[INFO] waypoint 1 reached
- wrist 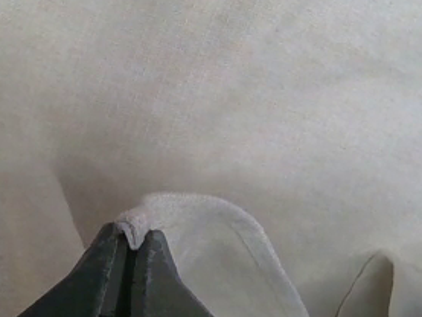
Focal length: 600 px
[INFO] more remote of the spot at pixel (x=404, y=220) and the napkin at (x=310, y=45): spot at pixel (x=404, y=220)
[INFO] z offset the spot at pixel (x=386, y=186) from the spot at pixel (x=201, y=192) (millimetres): 45
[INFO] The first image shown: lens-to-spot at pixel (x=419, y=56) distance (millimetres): 331
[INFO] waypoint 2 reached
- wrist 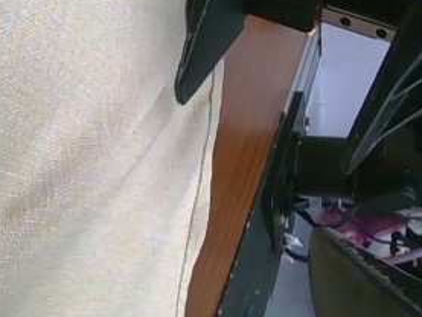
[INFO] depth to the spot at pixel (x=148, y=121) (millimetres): 265
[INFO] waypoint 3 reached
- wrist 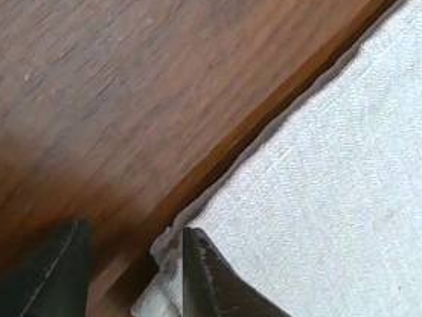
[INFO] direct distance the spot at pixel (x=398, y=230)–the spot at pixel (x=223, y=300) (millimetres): 152
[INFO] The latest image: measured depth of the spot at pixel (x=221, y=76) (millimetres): 164
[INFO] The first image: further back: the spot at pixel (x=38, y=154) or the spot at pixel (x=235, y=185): spot at pixel (x=235, y=185)
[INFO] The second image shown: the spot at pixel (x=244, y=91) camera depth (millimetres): 456
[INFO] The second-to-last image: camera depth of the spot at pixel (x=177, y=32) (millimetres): 289
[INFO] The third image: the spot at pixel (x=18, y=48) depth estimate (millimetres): 129
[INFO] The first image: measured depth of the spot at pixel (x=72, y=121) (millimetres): 261
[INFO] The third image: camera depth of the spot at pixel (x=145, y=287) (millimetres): 168
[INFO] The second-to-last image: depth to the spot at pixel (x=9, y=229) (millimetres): 172
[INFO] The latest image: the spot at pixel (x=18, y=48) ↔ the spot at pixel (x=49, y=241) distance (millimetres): 43
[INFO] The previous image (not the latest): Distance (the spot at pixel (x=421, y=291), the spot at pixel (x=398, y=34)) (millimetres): 180
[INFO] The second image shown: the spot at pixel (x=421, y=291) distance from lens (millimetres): 103
